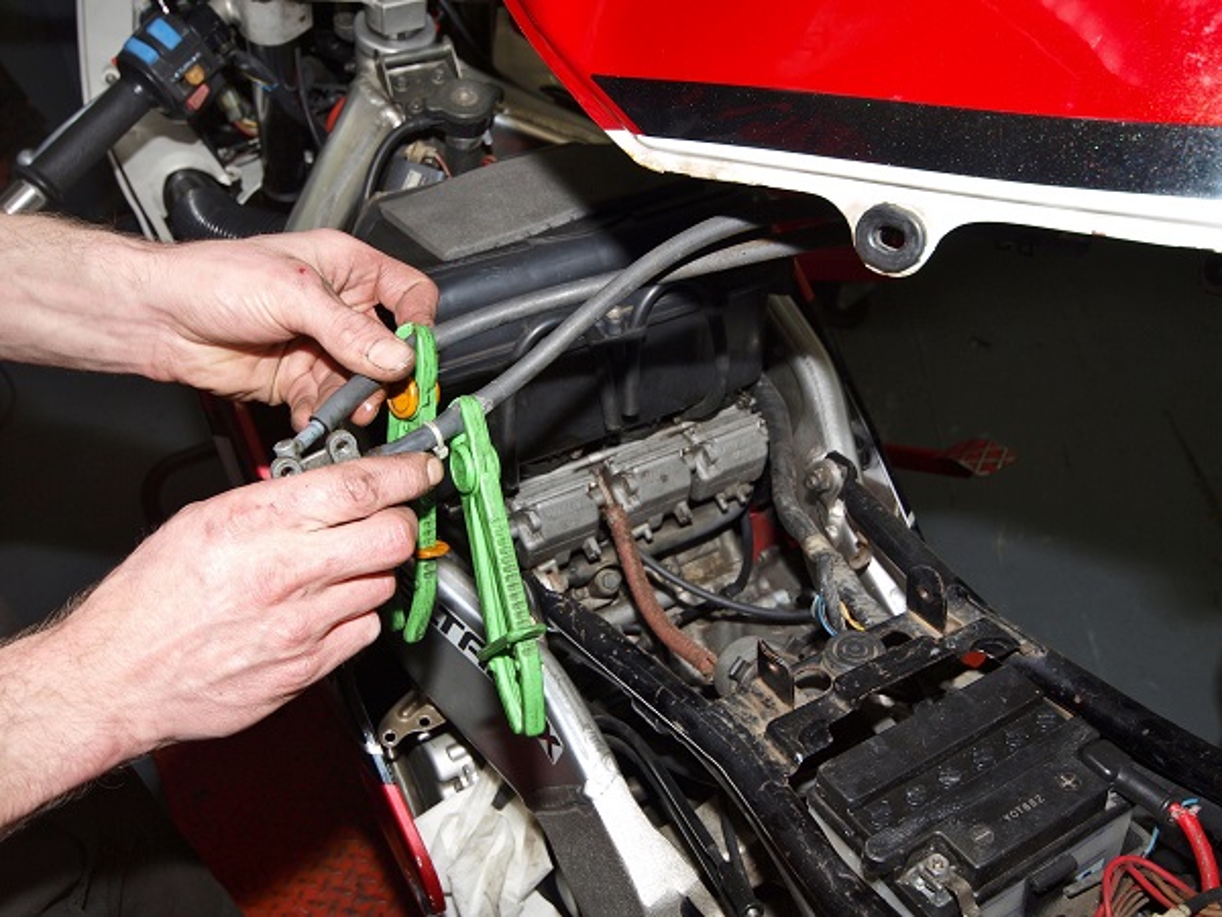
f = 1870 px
Would you mind estimating how wide the greasy engine part at x=640, y=483 is?
54 mm.
Would you mind estimating how wide the black plastic cover at x=565, y=247 is?
249 mm.
Would you mind estimating how wide the green tool at x=500, y=575 is?
22 mm.
Please determine how far apart the green tool at x=500, y=575 and the black rubber hose at x=579, y=322 are.
133 mm.
Camera distance of the black rubber hose at x=579, y=322?
936 mm.
